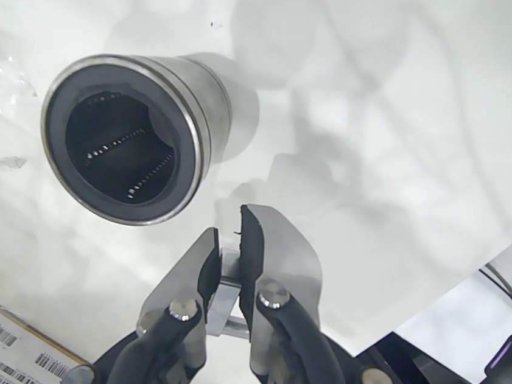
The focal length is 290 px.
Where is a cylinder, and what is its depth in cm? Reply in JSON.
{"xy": [133, 131], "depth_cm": 13.2}
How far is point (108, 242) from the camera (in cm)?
19.3
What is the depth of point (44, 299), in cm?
23.4
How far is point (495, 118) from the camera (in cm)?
12.4
